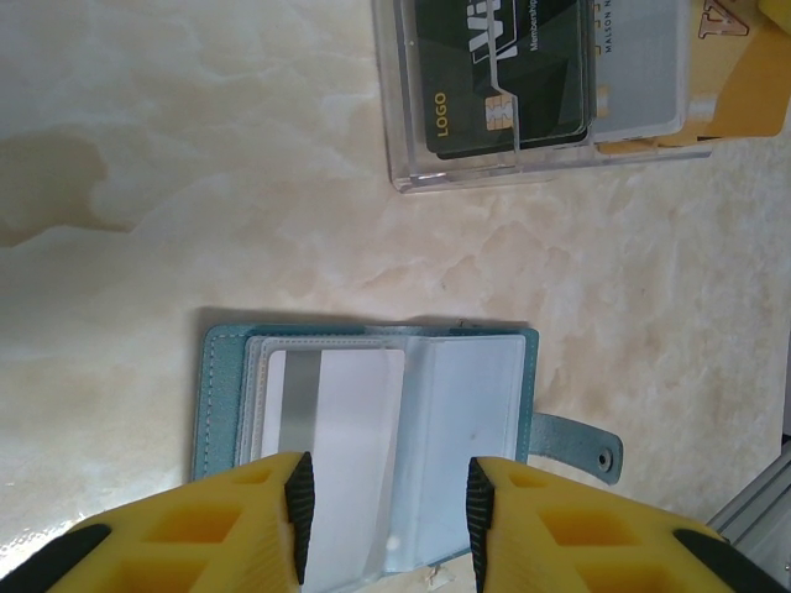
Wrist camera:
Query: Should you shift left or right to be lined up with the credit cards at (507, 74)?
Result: right
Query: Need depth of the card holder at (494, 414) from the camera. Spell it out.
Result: twenty-two centimetres
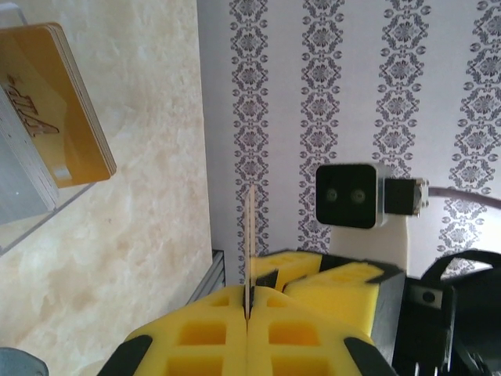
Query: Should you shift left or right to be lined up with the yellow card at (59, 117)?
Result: left
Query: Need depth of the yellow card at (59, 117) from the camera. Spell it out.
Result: sixteen centimetres
